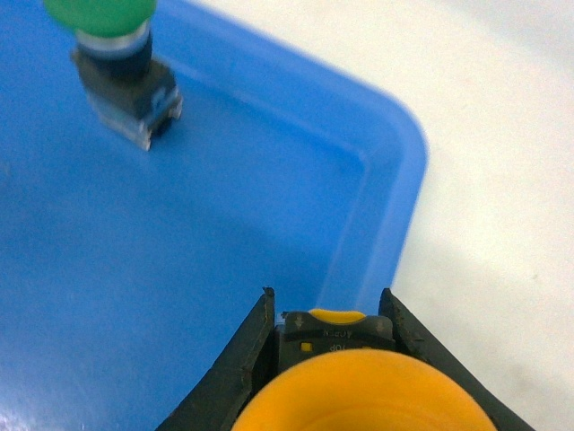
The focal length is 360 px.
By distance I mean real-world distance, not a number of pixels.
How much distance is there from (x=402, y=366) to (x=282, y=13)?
25.9 centimetres

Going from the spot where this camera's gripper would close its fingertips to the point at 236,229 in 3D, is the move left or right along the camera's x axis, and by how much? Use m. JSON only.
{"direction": "left", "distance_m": 0.039}

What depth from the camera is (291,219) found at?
0.195 meters

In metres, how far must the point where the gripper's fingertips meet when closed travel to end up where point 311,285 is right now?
0.082

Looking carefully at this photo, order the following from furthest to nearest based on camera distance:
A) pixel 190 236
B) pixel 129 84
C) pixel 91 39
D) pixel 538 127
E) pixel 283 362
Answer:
pixel 538 127 → pixel 190 236 → pixel 129 84 → pixel 91 39 → pixel 283 362

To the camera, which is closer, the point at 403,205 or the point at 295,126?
the point at 403,205

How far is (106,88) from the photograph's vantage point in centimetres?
16.0

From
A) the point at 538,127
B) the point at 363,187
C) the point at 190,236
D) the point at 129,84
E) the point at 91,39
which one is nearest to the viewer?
the point at 91,39

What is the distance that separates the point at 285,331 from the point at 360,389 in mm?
29

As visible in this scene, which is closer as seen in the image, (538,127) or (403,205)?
(403,205)

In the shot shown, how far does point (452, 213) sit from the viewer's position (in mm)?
218

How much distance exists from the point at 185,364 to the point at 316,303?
0.066 metres

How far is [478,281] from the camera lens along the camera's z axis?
20.4 centimetres

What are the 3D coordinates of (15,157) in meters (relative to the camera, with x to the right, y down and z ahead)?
(-0.139, -0.034, 0.179)

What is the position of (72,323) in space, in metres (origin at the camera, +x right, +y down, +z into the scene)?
(-0.097, 0.043, 0.157)

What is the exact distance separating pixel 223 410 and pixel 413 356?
1.57 inches

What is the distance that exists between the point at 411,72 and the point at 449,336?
181 mm

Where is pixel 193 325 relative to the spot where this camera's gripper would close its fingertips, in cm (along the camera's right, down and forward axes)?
(-5.5, 2.3, 6.4)

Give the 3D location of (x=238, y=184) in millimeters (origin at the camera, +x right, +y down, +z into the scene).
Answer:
(-30, -22, 196)

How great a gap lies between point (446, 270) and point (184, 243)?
0.143 metres

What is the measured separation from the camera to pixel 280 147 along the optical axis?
0.210m

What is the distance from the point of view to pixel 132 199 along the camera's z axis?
0.181 metres

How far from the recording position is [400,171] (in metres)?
0.185

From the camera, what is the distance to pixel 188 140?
20.0 centimetres

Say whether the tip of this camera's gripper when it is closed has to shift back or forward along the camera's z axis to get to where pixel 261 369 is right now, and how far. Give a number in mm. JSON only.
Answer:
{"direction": "back", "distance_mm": 24}

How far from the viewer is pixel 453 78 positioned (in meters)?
0.264

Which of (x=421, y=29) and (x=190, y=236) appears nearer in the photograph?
(x=190, y=236)
